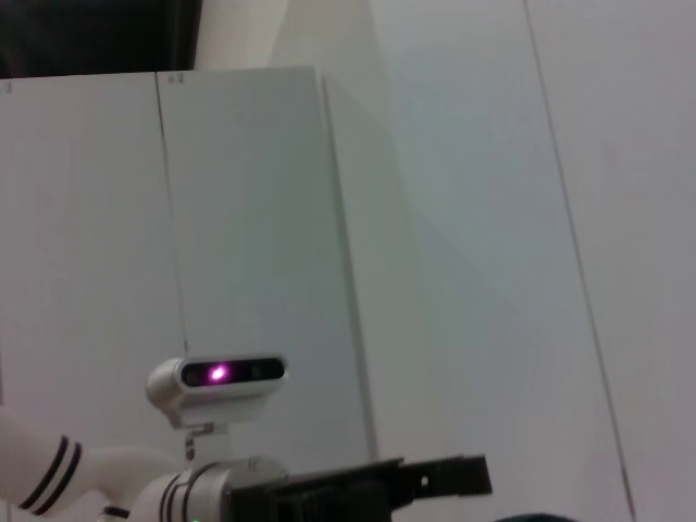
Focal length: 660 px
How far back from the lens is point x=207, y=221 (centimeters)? 121.6 cm
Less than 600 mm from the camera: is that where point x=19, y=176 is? no
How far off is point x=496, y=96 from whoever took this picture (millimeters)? 766 mm
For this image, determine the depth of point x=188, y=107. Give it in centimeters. 124.6 cm
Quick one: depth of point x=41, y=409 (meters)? 1.103 m
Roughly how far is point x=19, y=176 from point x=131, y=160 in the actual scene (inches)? 7.3 in
